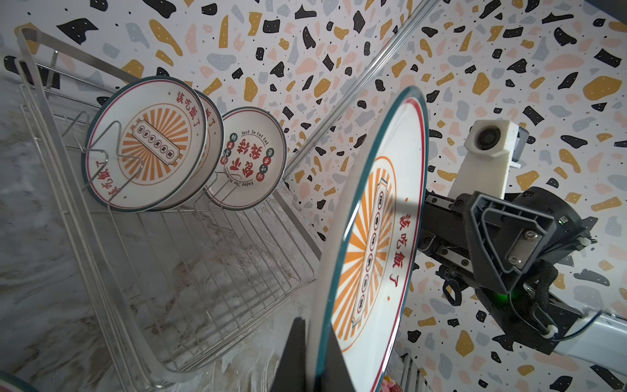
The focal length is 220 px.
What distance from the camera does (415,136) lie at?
6.07 inches

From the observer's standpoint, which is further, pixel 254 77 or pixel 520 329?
pixel 254 77

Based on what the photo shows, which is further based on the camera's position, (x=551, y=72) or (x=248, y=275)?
(x=551, y=72)

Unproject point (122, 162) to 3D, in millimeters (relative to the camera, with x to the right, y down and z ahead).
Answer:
(-235, -49, 275)

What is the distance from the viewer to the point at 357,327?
158 mm

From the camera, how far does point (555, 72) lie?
57.7 centimetres

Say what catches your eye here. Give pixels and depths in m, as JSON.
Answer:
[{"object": "red-lettered plate", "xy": [248, 159], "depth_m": 0.434}, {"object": "rack", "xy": [204, 254], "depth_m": 0.357}]

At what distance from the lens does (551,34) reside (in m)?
0.586

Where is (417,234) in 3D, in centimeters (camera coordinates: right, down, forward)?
(10.4, 2.8, 21.2)

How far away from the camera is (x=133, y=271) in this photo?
10.33 inches

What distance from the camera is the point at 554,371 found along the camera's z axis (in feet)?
1.731

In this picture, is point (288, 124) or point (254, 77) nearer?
point (254, 77)

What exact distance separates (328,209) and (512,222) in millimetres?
670

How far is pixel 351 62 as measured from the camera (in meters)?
0.731

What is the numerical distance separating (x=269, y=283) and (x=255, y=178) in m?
0.191

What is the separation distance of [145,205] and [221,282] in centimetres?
15.5

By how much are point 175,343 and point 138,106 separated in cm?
28.3

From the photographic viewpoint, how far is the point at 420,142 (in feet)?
0.535
